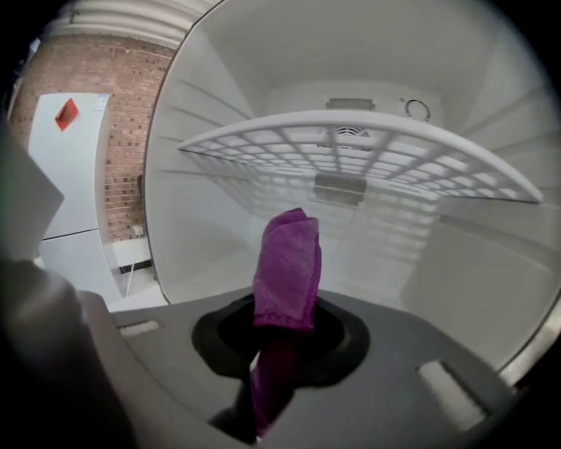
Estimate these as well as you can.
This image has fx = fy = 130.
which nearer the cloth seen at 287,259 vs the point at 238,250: the cloth seen at 287,259
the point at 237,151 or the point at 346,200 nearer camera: the point at 237,151
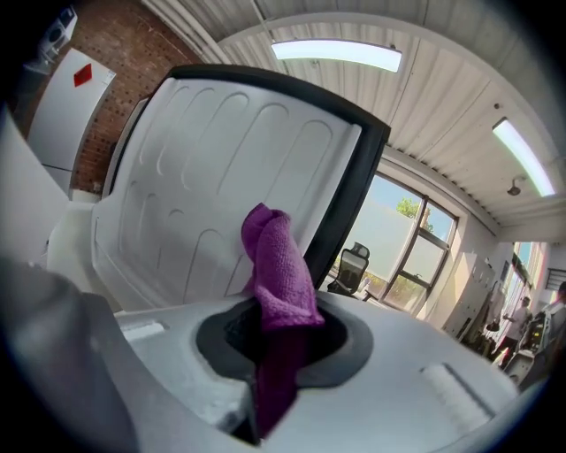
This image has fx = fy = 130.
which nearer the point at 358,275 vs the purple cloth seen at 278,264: the purple cloth seen at 278,264
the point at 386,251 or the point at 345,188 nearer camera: the point at 345,188
